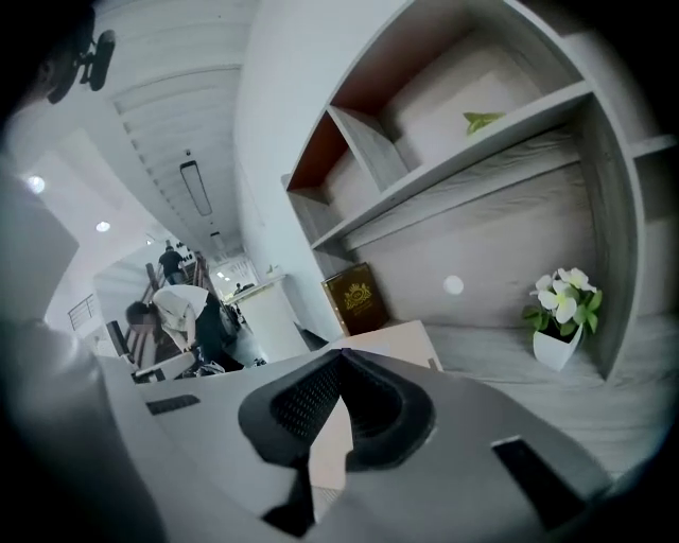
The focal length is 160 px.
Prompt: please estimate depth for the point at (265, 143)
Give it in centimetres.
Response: 77.5 centimeters

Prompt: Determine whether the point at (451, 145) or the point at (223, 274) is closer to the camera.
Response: the point at (451, 145)

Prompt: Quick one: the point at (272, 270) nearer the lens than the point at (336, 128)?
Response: no

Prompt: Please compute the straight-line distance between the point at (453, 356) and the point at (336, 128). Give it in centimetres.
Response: 55.9 centimeters

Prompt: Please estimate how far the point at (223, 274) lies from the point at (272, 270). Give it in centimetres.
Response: 347.7 centimeters

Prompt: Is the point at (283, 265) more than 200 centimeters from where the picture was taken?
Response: no

